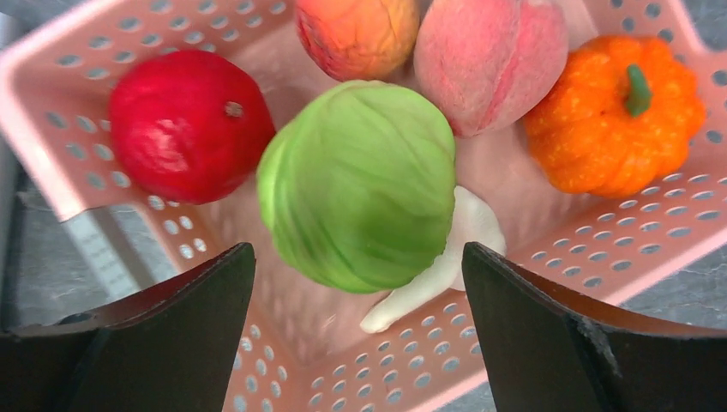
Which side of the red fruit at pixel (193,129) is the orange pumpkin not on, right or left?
left
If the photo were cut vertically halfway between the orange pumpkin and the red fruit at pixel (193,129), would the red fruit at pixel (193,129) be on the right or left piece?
left
